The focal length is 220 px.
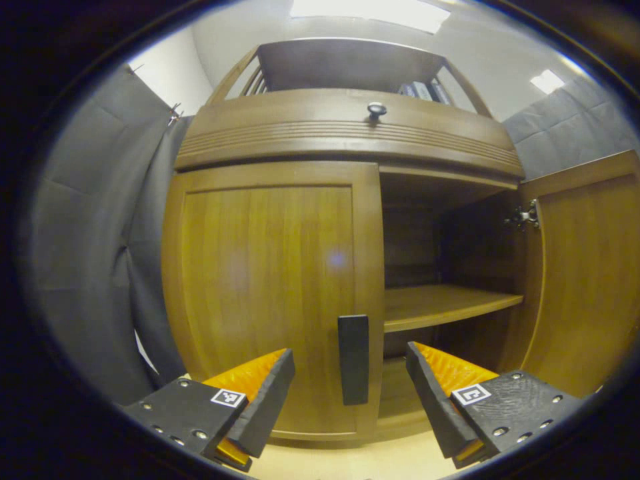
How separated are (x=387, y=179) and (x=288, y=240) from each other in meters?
0.176

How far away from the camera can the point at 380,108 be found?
0.796 feet

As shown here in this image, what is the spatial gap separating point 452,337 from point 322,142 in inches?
24.86

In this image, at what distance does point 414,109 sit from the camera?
0.850 ft

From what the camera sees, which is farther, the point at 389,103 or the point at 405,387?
the point at 405,387

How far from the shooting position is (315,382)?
0.223 m

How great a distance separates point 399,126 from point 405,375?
25.48 inches

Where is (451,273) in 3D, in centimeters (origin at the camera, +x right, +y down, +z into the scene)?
(35.8, 10.6, 50.0)

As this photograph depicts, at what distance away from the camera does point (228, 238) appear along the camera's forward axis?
0.230 m

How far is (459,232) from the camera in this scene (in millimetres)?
460

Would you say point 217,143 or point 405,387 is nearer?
point 217,143

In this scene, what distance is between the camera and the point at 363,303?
9.05 inches

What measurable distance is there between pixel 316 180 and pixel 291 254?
0.325ft

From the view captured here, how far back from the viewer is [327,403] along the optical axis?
21.9 centimetres

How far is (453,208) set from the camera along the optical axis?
471 mm

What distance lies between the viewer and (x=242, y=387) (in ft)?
0.280

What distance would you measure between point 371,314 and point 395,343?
446mm

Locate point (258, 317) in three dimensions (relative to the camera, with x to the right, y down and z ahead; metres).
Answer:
(-0.074, 0.101, 0.227)

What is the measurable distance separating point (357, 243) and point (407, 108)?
0.264 m

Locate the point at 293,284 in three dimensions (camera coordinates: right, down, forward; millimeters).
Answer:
(-31, 55, 230)
